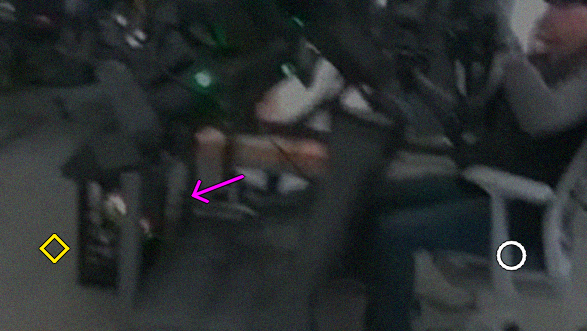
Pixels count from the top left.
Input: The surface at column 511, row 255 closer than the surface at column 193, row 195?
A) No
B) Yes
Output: B
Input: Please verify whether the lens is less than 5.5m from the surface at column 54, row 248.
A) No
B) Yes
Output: B
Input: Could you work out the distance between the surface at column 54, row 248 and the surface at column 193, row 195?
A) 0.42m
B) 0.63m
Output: B
